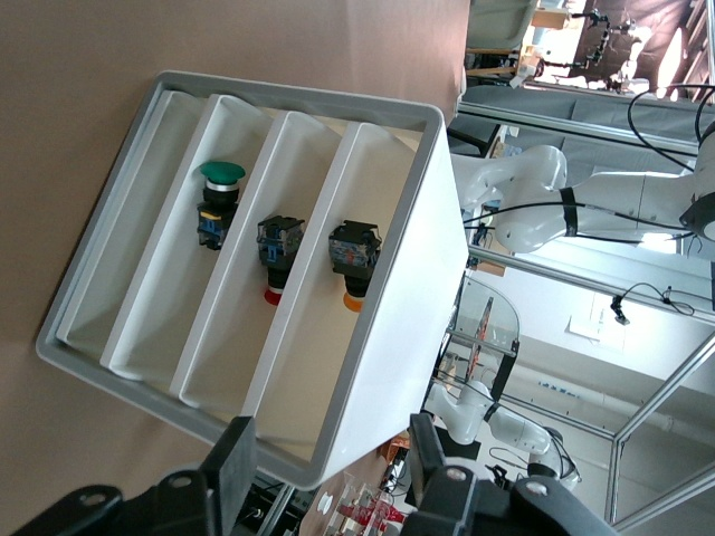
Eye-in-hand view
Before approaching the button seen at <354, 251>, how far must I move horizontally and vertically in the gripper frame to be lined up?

0.005 meters right / 0.063 meters up.

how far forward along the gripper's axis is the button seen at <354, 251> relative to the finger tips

~0.195 meters.

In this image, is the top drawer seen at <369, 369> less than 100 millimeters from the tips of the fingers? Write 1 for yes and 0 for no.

0

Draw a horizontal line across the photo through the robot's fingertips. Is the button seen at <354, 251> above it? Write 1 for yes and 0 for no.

1.

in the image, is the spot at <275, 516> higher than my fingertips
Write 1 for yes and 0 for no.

0.

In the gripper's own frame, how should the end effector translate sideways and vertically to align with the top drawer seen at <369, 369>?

0.016 meters right / 0.021 meters down.

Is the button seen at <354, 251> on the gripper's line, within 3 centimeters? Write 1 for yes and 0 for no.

0

